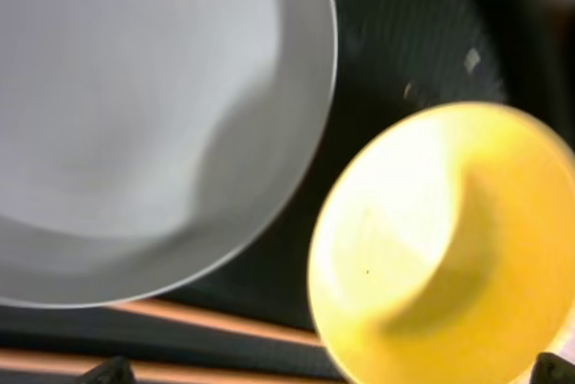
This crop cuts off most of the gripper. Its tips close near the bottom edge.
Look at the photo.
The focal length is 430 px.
<question>Please report the distance between the lens and the grey-green plate at 88,122. In inches, please. Format: JSON</question>
<answer>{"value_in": 6.2}</answer>
<question>Report fingertip-to-bowl at 453,254 range. In inches, please. Format: JSON</question>
<answer>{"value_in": 4.9}</answer>
<question>sideways and vertical correction to aim the gripper at the grey-green plate at 88,122? In inches, please. Format: JSON Use signs: + is right and down.</question>
<answer>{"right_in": -3.6, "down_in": -1.5}</answer>
